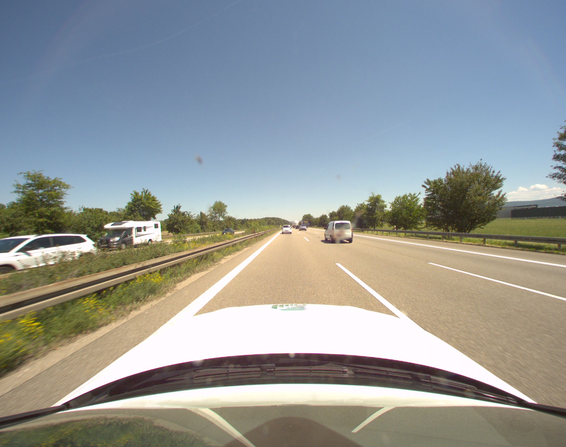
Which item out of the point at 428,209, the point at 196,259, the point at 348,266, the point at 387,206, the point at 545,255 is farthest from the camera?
the point at 387,206

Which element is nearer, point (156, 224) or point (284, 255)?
point (284, 255)

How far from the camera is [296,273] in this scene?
6.82 metres

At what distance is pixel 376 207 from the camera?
43592 mm

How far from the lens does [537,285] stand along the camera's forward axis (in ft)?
16.4

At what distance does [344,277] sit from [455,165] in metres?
21.6

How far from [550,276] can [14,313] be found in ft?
36.5

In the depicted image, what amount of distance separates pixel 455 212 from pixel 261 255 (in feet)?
69.7

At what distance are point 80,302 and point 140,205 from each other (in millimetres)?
41062

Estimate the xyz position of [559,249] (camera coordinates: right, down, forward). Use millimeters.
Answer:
(13679, 1278, 10410)

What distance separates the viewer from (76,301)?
350 centimetres

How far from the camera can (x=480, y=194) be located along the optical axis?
21333mm

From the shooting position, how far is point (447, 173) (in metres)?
22.9

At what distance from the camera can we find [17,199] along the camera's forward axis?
72.1 feet

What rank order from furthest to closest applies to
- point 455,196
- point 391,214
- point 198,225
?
1. point 198,225
2. point 391,214
3. point 455,196

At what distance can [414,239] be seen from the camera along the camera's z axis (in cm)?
1973

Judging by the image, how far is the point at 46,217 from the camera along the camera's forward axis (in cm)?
2300

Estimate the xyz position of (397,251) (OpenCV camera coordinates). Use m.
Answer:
(6.29, 1.51, 11.72)

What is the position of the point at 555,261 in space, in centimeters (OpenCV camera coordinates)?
(1034, 143, 799)

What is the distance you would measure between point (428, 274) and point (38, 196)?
35.2 metres

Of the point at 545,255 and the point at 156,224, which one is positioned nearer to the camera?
the point at 545,255

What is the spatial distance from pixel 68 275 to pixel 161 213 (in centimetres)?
4089

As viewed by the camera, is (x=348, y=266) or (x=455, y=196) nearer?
(x=348, y=266)
